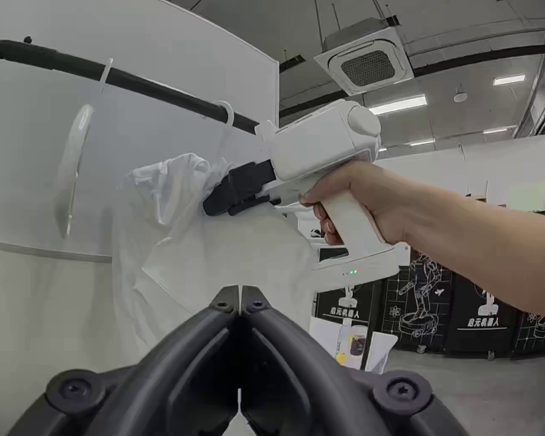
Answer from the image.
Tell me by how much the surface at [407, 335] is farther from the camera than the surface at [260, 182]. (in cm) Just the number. 181.5
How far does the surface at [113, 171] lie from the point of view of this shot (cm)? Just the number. 44.2
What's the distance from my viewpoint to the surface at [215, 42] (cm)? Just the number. 62.3
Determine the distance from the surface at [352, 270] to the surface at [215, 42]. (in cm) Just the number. 77.8
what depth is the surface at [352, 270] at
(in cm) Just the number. 23.6
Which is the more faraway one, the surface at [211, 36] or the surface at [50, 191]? surface at [211, 36]
